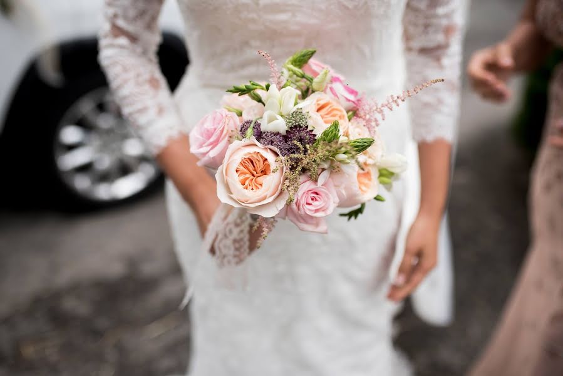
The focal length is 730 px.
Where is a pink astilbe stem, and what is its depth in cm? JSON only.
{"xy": [389, 104], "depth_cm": 91.0}
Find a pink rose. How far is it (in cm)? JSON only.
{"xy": [252, 178], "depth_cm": 86.3}
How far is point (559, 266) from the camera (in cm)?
135.3
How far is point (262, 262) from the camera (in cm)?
118.8
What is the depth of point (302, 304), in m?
1.231
